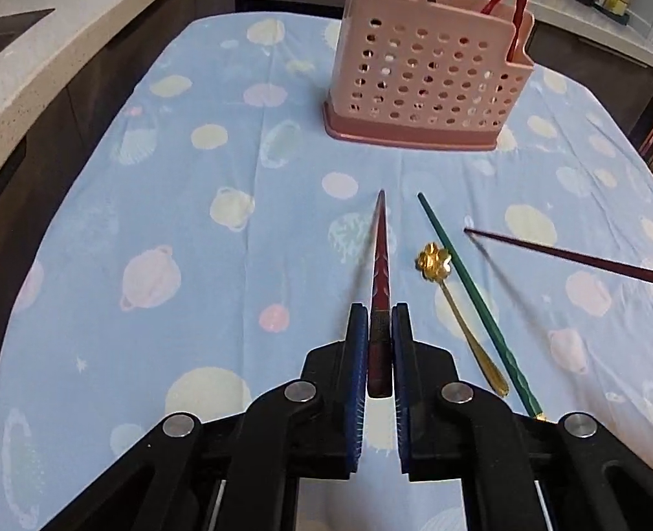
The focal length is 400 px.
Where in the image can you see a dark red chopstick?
(379,256)

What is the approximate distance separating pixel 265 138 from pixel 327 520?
0.978ft

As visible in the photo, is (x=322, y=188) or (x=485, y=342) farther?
(x=322, y=188)

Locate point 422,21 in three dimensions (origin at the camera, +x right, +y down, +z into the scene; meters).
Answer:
(0.070, -0.186, 0.257)

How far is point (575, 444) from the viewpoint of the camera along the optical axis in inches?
2.13

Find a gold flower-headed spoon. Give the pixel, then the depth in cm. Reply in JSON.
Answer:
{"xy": [453, 302], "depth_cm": 26.8}

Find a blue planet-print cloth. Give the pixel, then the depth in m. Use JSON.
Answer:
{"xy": [197, 244], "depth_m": 0.267}

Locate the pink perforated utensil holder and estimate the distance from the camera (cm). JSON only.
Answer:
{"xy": [426, 85], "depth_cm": 30.8}

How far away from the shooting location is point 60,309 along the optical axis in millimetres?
224

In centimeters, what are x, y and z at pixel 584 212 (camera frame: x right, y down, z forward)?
(26.3, -4.8, 34.4)

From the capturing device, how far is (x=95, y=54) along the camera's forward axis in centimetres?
37.2

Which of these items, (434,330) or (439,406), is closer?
(439,406)

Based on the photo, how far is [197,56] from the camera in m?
0.412

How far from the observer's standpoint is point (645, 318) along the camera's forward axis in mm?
273

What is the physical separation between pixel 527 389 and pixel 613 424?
0.269 ft

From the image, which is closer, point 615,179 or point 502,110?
point 502,110

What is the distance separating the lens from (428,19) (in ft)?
0.838

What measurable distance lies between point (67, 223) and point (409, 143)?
1.020ft

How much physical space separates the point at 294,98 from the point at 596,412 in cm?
39.0

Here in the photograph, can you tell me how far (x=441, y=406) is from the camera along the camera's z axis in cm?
7.3

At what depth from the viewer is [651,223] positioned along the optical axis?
0.353m
